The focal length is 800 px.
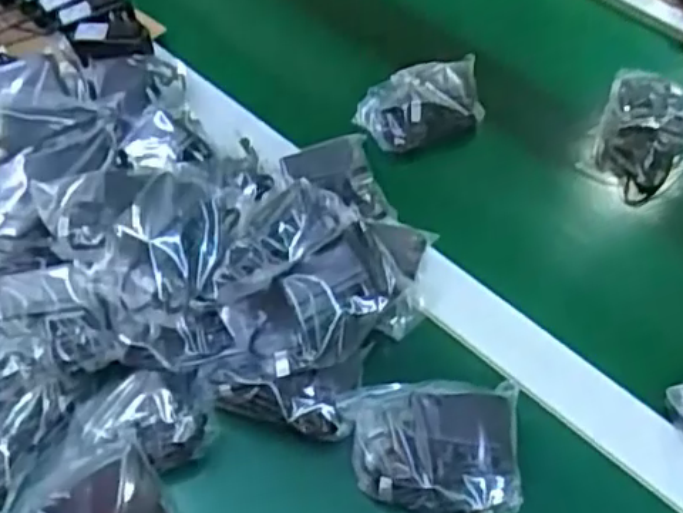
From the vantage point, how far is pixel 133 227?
22.48 inches

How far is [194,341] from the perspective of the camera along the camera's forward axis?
0.582 meters

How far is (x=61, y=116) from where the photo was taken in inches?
26.06

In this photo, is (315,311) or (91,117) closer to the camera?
(315,311)

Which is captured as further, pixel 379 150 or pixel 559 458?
pixel 379 150

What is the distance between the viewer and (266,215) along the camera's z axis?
577 mm

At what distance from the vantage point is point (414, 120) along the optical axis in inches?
28.21

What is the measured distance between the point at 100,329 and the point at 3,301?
0.252 ft

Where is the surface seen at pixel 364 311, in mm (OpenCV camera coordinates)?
(17, 39, 562)

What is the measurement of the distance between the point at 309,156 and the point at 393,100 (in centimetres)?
9.8

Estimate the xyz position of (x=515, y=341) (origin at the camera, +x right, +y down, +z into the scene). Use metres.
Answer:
(0.135, 0.066, 0.613)

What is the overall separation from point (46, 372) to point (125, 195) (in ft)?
0.460

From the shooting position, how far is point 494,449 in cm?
52.6

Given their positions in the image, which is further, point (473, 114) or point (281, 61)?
point (281, 61)

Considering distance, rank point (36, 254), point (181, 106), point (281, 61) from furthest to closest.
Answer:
point (281, 61) → point (181, 106) → point (36, 254)

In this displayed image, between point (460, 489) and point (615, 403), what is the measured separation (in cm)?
14.7

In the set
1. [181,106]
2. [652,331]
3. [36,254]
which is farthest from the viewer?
[652,331]

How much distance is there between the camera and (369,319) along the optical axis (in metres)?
0.564

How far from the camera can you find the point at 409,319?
60.2cm

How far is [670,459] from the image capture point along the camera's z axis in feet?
1.782

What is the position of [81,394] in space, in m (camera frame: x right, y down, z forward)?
(-0.182, 0.096, 0.560)

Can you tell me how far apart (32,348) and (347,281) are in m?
0.220

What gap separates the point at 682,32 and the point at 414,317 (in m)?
0.443
